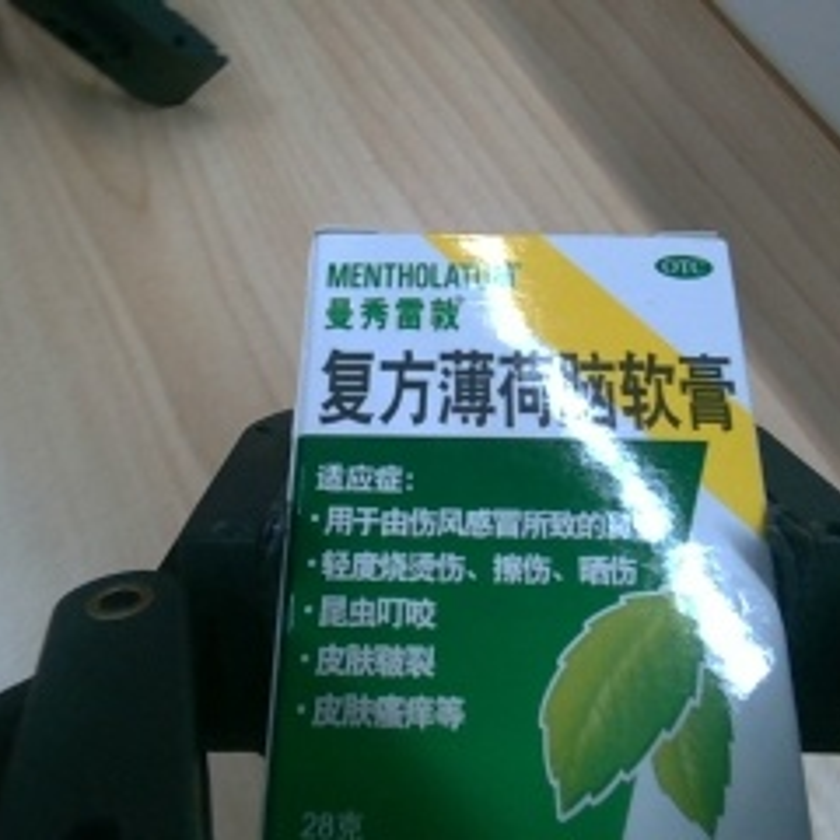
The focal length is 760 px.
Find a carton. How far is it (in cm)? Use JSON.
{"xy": [537, 684], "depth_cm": 6.4}
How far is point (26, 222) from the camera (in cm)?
17.5
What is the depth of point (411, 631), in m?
0.07
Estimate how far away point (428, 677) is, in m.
0.06
